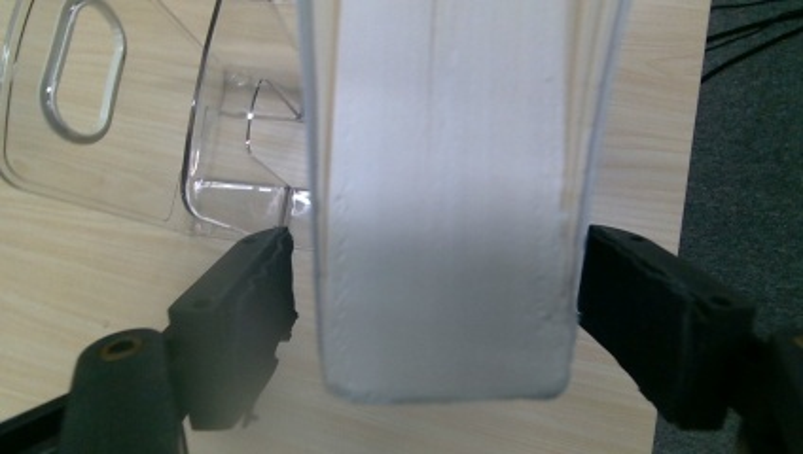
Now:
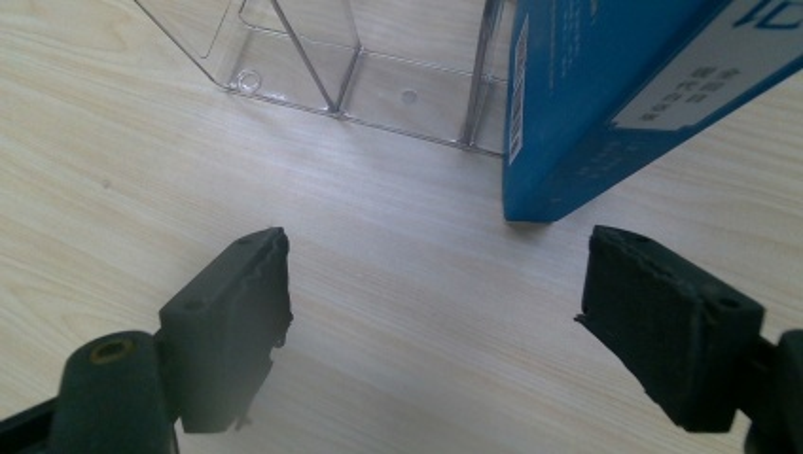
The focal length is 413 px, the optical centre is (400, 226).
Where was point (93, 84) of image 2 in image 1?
[82, 241]
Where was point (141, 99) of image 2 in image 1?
[122, 249]
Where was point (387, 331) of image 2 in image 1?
[340, 414]
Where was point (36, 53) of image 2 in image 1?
[32, 221]
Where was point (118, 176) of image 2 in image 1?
[114, 316]
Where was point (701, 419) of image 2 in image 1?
on the gripper
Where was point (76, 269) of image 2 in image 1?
hidden
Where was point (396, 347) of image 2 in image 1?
[349, 425]
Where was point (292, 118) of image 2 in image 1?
hidden
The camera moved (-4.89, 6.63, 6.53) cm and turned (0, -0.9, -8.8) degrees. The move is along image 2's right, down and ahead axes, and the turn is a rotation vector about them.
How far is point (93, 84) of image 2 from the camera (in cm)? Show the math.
Same point in image 1: (82, 241)
Lens distortion: small
With the camera's turn undone = (82, 241) rotated by (0, 0.9, 8.8) degrees = (94, 193)
Disparity in y = 193 - 84 = 109 px
Pixels from centre = 193 - 226 = -33 px
Depth = (focal length * move down - pixels from centre * move ahead) / disparity = (413 * 6.63 - (-33) * 6.53) / 109 = (2738.19 - (-215.49)) / 109 = 2953.68 / 109 = 27.1 cm
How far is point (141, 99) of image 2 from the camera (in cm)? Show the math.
Same point in image 1: (122, 249)
Lens distortion: small
With the camera's turn undone = (122, 249) rotated by (0, 0.9, 8.8) degrees = (131, 207)
Disparity in y = 207 - 99 = 108 px
Pixels from centre = 207 - 226 = -19 px
Depth = (focal length * move down - pixels from centre * move ahead) / disparity = (413 * 6.63 - (-19) * 6.53) / 108 = (2738.19 - (-124.07)) / 108 = 2862.26 / 108 = 26.5 cm
